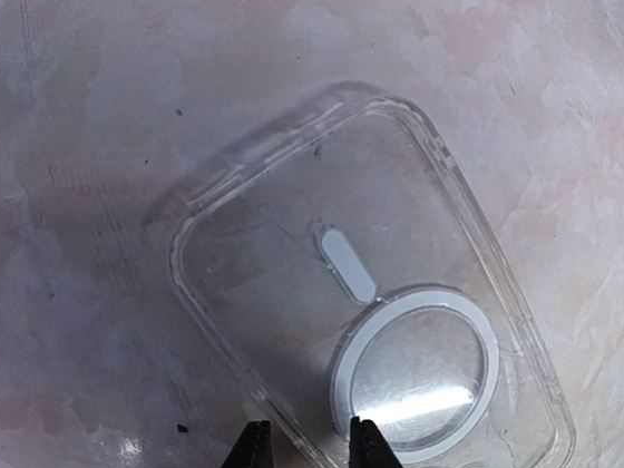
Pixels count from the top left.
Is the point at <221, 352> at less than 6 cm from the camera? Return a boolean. False
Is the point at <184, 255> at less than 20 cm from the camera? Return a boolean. True
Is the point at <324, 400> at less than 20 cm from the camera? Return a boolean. True
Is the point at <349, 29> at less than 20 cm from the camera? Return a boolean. True
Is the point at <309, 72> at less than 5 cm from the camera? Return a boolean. False
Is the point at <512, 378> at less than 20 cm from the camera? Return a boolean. True
